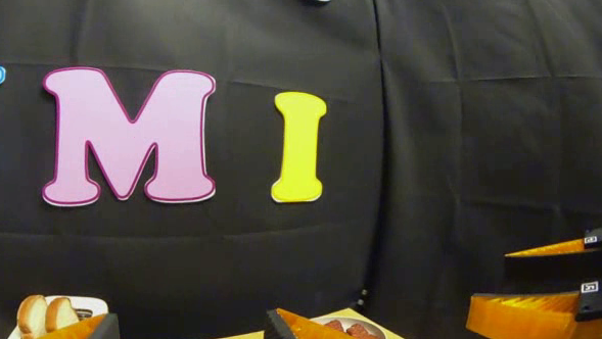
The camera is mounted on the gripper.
[request] Does point (x=8, y=153) or point (x=369, y=111) sit farther from the camera? Tell me briefly.
[reply] Point (x=369, y=111).
[request] Quick one: depth of point (x=151, y=106)? Roughly is fine. Tell me briefly.
[reply] Close to 594 mm.
[request] How far back from the lens is point (x=342, y=214)? Roughly is fine. Tell me briefly.
[reply] It's about 896 mm away.
[request] Distance of point (x=400, y=128) from the lens? Roughly is fine. Tell me briefly.
[reply] Roughly 984 mm.
[request] At what distance from the camera does point (x=301, y=244) appear? Roughly is fine. Tell me briefly.
[reply] About 815 mm.
